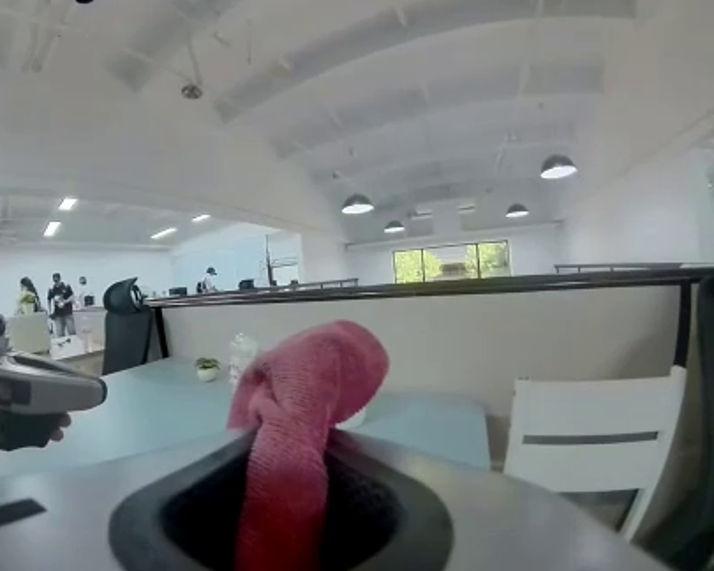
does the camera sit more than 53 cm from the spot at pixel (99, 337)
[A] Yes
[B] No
[A] Yes
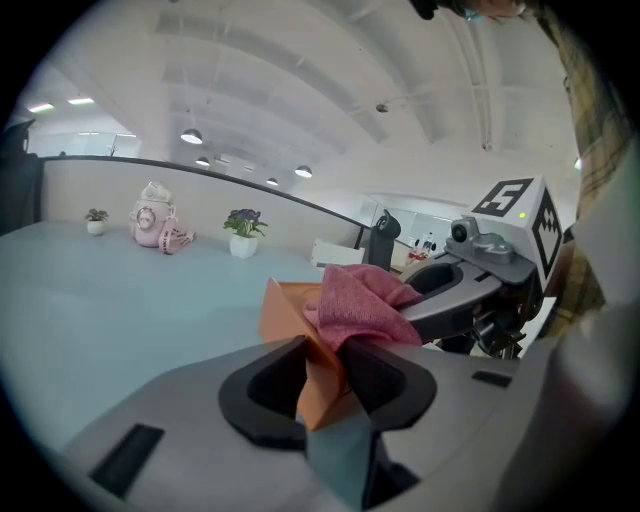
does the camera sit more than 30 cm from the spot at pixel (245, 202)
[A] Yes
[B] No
[A] Yes
